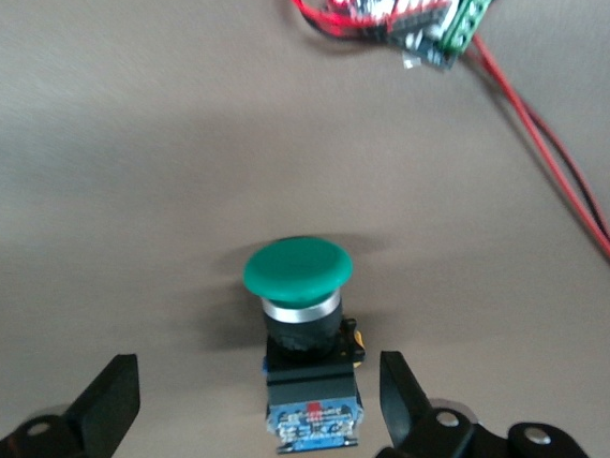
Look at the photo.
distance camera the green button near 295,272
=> 6 inches
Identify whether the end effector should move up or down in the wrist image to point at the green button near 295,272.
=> up
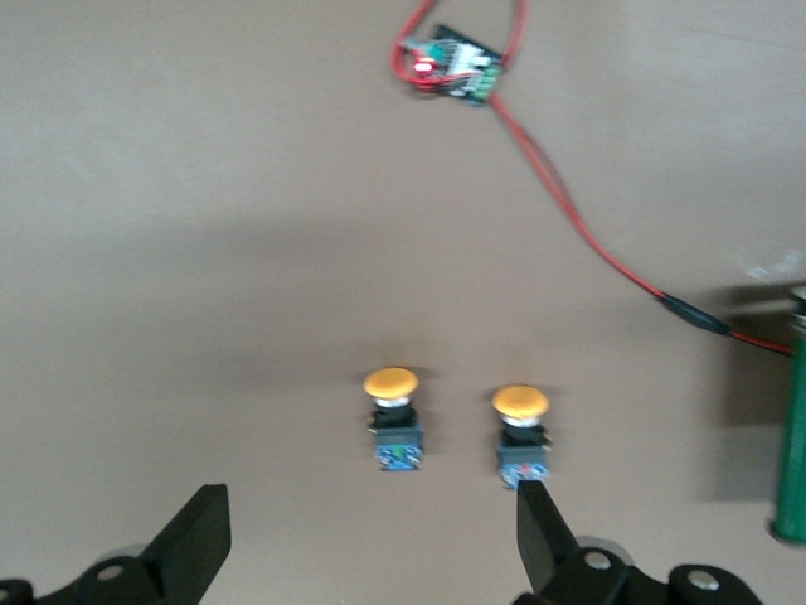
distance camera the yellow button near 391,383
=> 15 inches
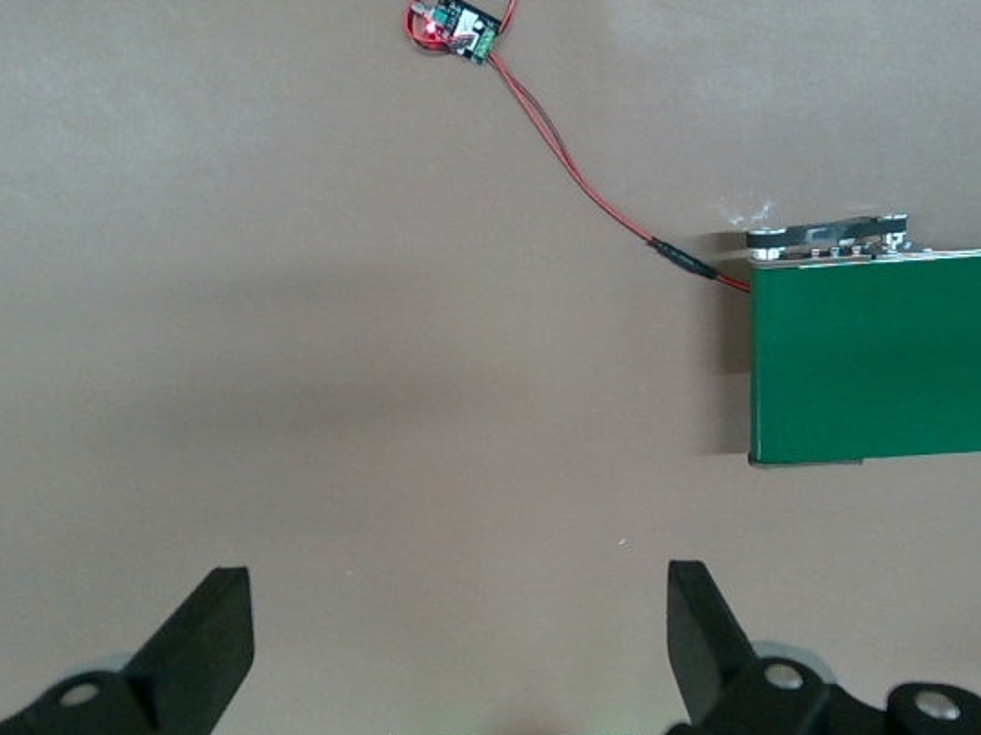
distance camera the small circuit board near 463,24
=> 20 inches
